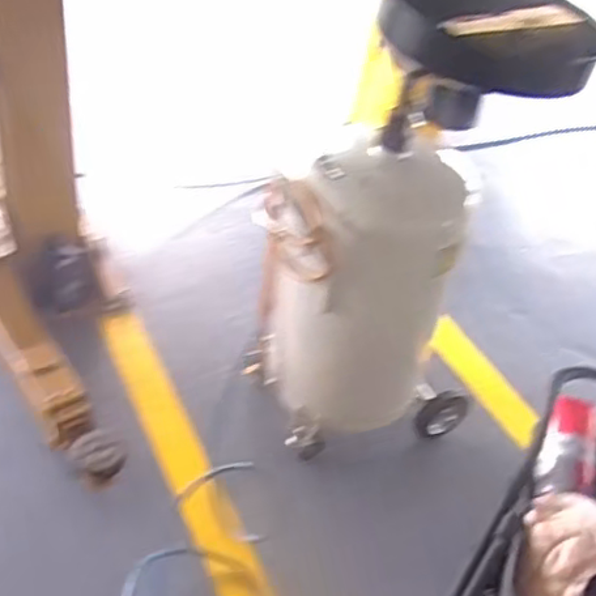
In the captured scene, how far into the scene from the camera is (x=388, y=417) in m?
1.82

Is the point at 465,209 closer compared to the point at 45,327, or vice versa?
the point at 465,209

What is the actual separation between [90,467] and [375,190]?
0.80 metres

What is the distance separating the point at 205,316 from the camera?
6.870ft

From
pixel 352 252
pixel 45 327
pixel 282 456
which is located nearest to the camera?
pixel 352 252

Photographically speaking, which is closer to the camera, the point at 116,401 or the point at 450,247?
the point at 450,247

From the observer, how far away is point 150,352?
193.7 centimetres

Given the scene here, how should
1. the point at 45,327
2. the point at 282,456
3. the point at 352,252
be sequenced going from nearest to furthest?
the point at 352,252
the point at 282,456
the point at 45,327

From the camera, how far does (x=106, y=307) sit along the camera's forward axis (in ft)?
7.00

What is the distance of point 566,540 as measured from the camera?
0.85 m

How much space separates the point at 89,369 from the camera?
2.03m

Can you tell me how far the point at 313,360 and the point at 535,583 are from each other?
0.89 meters

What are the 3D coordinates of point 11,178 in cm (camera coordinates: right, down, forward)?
(-68.7, -28.7, 182.3)

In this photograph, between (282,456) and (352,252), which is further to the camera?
(282,456)

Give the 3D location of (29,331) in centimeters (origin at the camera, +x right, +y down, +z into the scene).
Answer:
(-66.6, 8.3, 188.8)

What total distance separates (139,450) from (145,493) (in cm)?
11.5

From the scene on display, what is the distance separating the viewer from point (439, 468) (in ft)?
6.07

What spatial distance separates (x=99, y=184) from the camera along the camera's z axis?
2.39 metres

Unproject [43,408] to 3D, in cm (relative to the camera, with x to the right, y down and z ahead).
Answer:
(-56.6, 24.6, 169.6)

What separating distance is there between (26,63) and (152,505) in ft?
3.76

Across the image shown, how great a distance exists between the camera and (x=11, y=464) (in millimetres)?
1971

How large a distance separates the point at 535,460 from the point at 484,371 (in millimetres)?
1097

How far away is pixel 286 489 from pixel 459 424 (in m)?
0.45
